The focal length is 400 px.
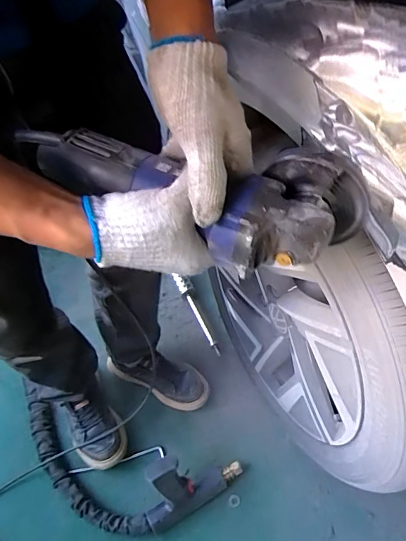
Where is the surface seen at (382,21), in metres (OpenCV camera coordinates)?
(0.129, -0.179, 0.287)

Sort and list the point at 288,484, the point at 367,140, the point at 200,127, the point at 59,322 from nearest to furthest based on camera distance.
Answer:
the point at 200,127 → the point at 367,140 → the point at 59,322 → the point at 288,484

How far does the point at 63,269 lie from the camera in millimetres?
1055

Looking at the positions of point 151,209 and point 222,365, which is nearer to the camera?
point 151,209

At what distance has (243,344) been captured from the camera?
938mm

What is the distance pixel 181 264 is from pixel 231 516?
695mm

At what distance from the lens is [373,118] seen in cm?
31.1

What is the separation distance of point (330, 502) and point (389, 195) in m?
0.754

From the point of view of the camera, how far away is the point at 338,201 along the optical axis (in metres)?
0.353

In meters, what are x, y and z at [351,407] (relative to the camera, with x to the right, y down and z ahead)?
(0.213, 0.197, 0.558)

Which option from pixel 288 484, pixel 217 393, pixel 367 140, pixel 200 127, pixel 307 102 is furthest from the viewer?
pixel 217 393

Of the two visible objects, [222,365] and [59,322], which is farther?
[222,365]

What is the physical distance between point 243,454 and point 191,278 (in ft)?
1.593

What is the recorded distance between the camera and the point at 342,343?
20.47 inches

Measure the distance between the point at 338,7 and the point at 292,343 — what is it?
51.4 cm

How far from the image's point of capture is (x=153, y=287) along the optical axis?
79.1 centimetres

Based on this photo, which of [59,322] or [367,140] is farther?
[59,322]

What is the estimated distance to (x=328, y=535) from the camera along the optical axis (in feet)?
2.576

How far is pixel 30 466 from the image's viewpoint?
0.908m

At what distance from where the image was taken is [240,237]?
1.048ft

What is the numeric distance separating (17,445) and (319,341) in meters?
0.756

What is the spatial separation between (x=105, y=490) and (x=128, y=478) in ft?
0.161

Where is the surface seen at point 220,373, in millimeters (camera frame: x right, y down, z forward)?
(45, 259, 999)
